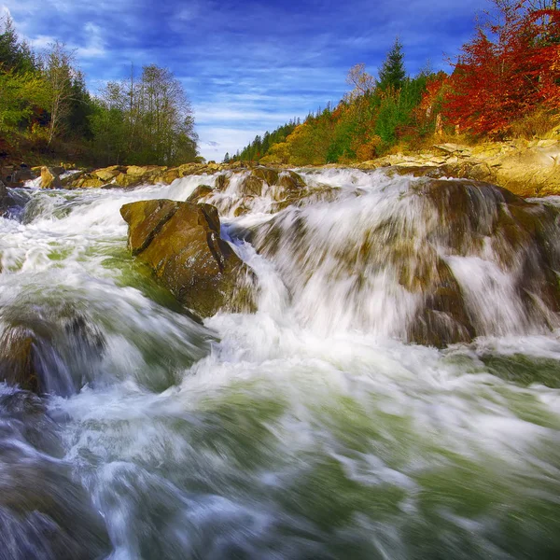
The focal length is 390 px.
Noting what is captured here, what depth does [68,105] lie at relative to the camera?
30.5 metres

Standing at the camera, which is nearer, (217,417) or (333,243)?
(217,417)

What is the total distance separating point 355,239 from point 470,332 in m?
1.99

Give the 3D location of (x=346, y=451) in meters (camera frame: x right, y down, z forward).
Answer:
(0.50, 1.28, 2.91)

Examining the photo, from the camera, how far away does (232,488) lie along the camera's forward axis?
247cm

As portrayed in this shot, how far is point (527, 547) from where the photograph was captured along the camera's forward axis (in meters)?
2.09

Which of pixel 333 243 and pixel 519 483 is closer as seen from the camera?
pixel 519 483

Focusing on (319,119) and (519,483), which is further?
(319,119)

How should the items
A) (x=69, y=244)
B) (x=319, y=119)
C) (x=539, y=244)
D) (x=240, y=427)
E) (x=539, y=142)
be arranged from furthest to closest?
(x=319, y=119) > (x=539, y=142) > (x=69, y=244) > (x=539, y=244) > (x=240, y=427)

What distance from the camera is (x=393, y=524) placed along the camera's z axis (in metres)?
2.23

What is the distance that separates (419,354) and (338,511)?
254cm

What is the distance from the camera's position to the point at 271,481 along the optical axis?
2.58 metres

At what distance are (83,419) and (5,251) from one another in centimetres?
414

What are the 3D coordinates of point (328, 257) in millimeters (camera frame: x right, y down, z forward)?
(708, -337, 5715)

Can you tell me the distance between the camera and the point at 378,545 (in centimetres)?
209

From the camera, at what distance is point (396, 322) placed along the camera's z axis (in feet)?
15.8

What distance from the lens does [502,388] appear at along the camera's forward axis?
390 centimetres

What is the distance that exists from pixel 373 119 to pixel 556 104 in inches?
683

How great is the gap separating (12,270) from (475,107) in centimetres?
1650

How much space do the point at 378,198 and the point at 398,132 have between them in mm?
21061

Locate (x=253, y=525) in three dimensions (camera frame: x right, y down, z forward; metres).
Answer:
(-0.15, 1.38, 2.18)

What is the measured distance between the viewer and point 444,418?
3.38 meters

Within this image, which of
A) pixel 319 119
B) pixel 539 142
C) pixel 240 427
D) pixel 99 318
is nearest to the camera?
pixel 240 427
